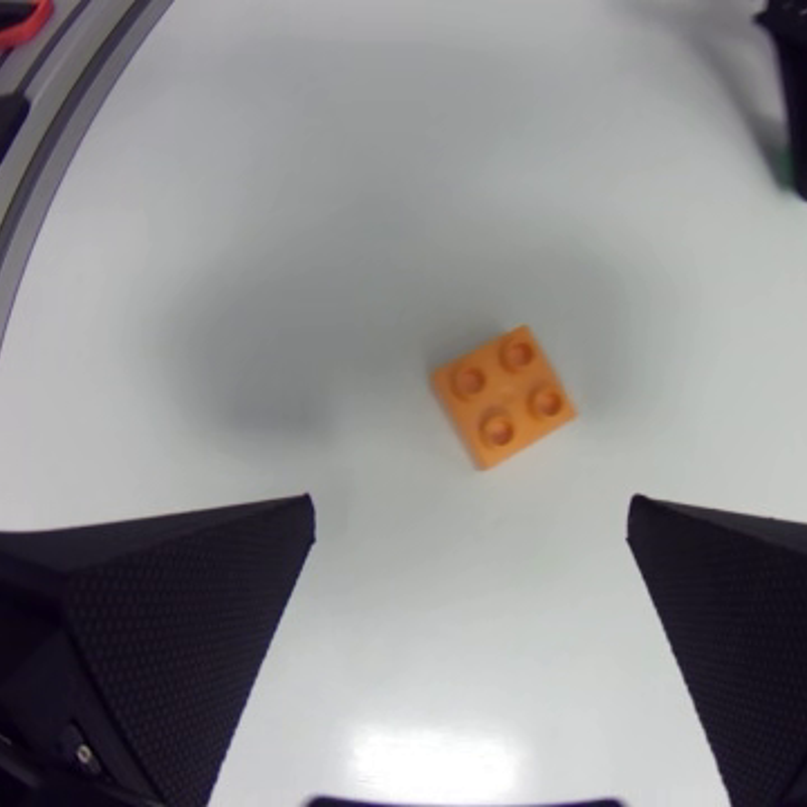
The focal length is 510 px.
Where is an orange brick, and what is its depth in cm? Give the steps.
Pixel: (507, 397)
Edges: (453, 423), (552, 366)
Size in the image = sqrt((552 - 453)^2 + (423 - 366)^2) = 114 px
Physical size ≈ 3.3 cm
Distance = focal length * physical size / size in the image = 510 * 3.3 / 114 = 14.8 cm
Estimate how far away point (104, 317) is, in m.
0.150
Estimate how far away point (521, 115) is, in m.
0.188
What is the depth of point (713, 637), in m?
0.065
